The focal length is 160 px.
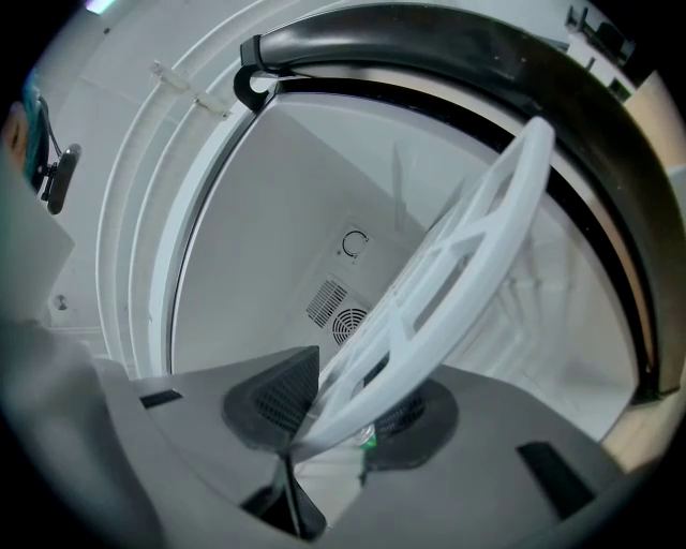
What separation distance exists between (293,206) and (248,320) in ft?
0.612

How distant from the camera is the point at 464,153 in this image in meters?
0.050

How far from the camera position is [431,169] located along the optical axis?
73mm

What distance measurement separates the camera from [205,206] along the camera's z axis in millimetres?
101

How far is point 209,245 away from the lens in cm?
11.9

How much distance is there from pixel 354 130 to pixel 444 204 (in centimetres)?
7.4

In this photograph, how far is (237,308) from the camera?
0.194 m

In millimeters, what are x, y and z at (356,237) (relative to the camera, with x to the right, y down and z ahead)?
(22, -57, 272)

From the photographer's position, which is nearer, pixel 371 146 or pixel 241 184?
pixel 371 146

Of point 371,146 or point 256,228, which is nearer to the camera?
point 371,146

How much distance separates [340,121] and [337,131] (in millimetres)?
11

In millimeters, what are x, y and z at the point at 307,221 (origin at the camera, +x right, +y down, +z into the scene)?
(-49, -65, 206)

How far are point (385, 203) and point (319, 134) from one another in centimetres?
9.0

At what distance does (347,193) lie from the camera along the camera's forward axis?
0.683ft

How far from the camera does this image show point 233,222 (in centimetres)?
12.6

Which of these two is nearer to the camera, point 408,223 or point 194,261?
point 194,261

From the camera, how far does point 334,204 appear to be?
22.6 centimetres

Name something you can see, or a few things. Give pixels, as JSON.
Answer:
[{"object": "shelf", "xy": [472, 248]}]
